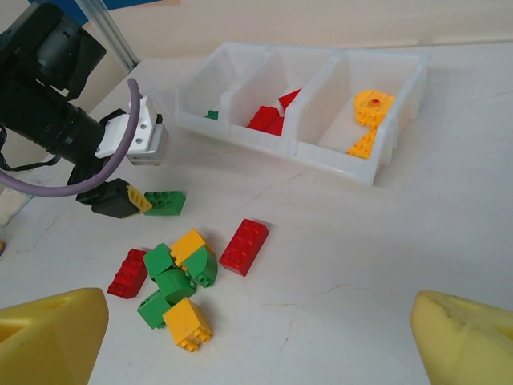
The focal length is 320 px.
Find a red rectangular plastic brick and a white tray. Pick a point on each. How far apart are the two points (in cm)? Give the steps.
Red rectangular plastic brick: at (237, 258), depth ~ 36.0 cm
White tray: at (243, 76), depth ~ 49.0 cm
Gap across the image ~ 25.6 cm
Depth gap = 49.0 - 36.0 = 13.0 cm
Distance = sqrt(gap across the image**2 + depth gap**2) = sqrt(25.6**2 + 13.0**2) = 28.7 cm
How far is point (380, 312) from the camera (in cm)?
30.0
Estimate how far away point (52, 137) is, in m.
0.322
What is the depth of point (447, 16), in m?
0.506
